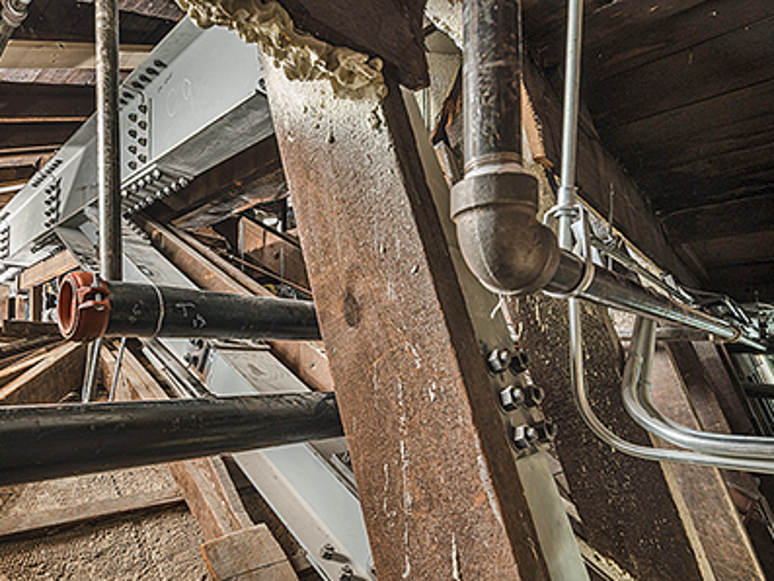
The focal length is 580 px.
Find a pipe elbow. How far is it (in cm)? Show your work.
Pixel: (503, 232)
Edges: (478, 174), (531, 291)
Apparent size = sqrt((531 - 478)**2 + (291 - 174)**2) = 128 px
True size ~ 15.5 cm
Depth = focal length * true size / apparent size = 580 * 15.5 / 128 = 70.2 cm
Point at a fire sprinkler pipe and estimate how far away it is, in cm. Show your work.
Pixel: (176, 312)
Edges: (59, 305), (316, 322)
Apparent size = sqrt((316 - 59)**2 + (322 - 305)**2) = 258 px
True size ~ 42.3 cm
Depth = focal length * true size / apparent size = 580 * 42.3 / 258 = 95.1 cm
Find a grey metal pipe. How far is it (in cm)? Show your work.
Pixel: (638, 299)
Edges: (556, 271), (763, 348)
Apparent size = sqrt((763 - 556)**2 + (348 - 271)**2) = 221 px
True size ~ 34.9 cm
Depth = focal length * true size / apparent size = 580 * 34.9 / 221 = 91.6 cm
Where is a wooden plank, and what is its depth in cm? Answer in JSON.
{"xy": [412, 379], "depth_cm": 84.8}
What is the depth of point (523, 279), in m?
0.708
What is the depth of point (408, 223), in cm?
83.7
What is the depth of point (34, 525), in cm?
133.8
